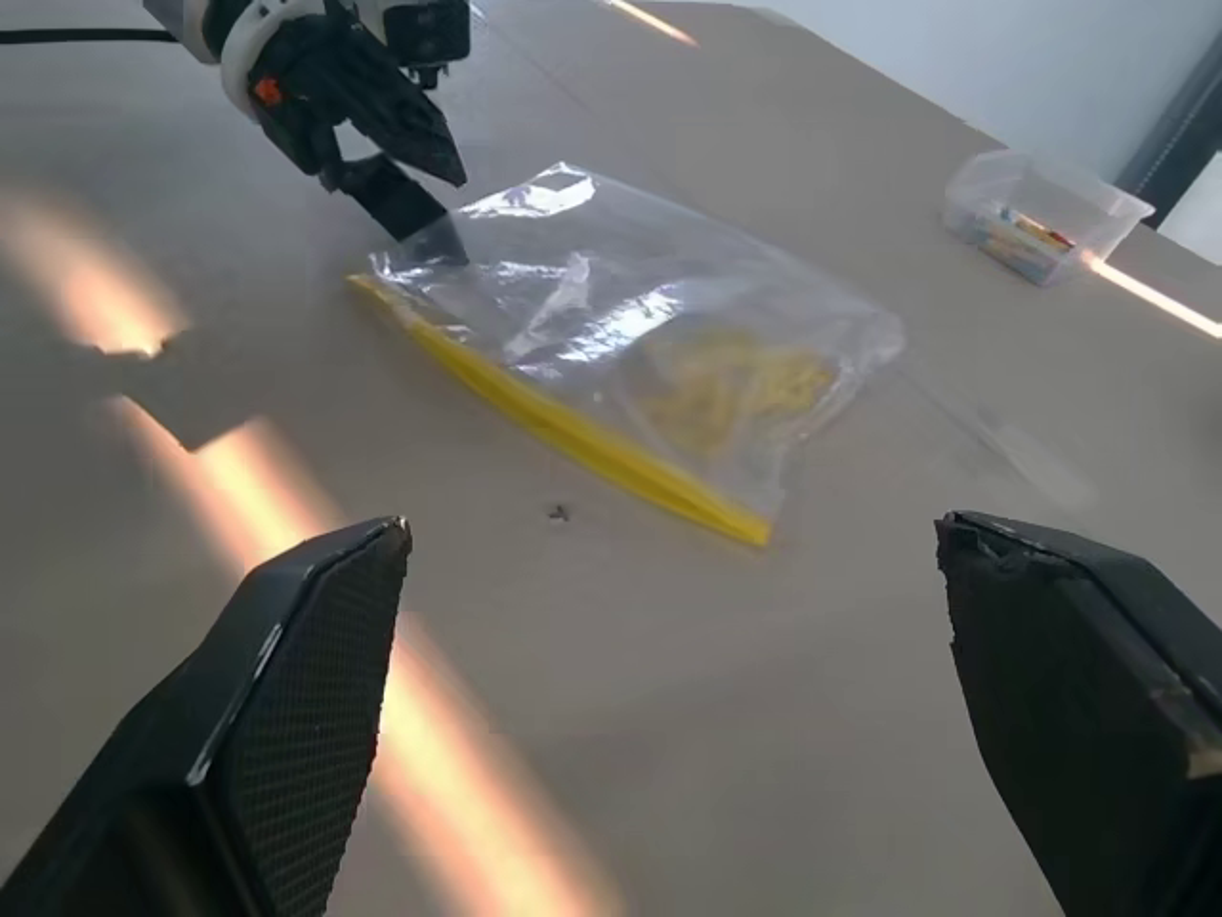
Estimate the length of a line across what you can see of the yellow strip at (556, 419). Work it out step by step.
Actual size ~ 18.5 cm
Edge pixels: (396, 322), (763, 546)
Size in pixels = sqrt((763 - 396)**2 + (546 - 322)**2) = 430 px
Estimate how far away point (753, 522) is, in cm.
27.9
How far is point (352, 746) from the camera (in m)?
0.079
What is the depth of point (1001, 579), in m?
0.082
